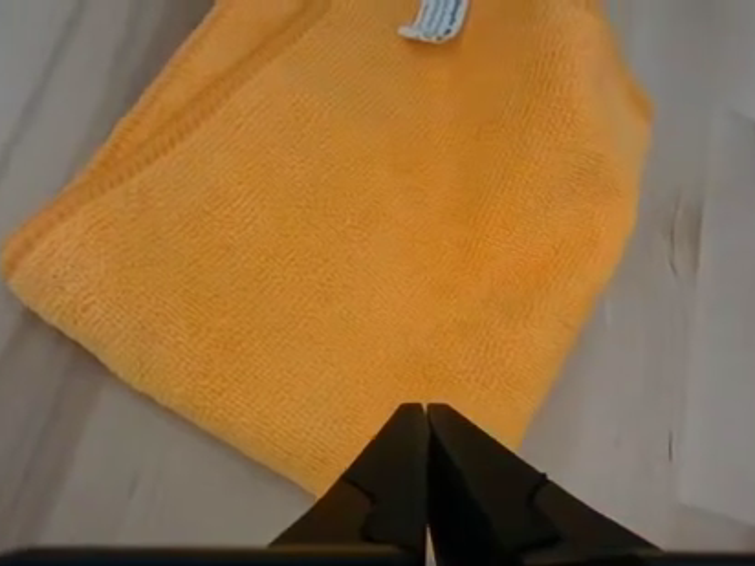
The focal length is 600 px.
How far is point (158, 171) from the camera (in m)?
0.179
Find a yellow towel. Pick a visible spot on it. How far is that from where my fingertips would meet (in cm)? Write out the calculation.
Where the fingertips would meet: at (435, 439), depth ≈ 11.0 cm
Yellow towel: at (321, 253), depth ≈ 19.0 cm
Ahead = object depth − fingertip depth = 19.0 − 11.0 = 8.0 cm
Right of the fingertips ≈ -2.9 cm
Down from the fingertips ≈ -4.5 cm
Total distance = √(ahead² + right² + down²) = √(8.0² + (-2.9)² + (-4.5)²) = 9.6 cm
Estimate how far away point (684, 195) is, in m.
0.255
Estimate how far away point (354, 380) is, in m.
0.184
